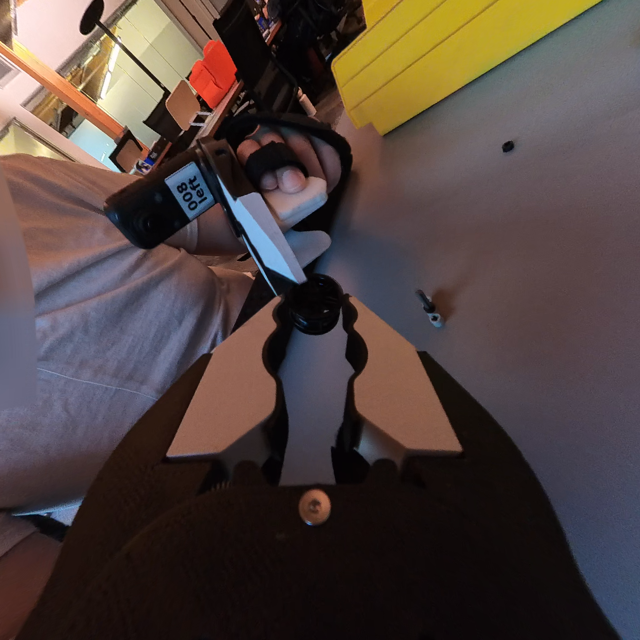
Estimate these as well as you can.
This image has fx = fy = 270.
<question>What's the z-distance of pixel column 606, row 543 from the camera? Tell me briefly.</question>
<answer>The estimated depth of pixel column 606, row 543 from the camera is 10 centimetres.</answer>
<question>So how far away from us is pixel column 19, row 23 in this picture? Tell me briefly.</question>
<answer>The range from the camera to pixel column 19, row 23 is 338 centimetres.</answer>
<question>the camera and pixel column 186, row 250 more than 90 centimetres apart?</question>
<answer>no</answer>
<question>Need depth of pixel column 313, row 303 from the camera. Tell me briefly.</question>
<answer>Along the camera's viewing axis, pixel column 313, row 303 is 15 centimetres out.</answer>
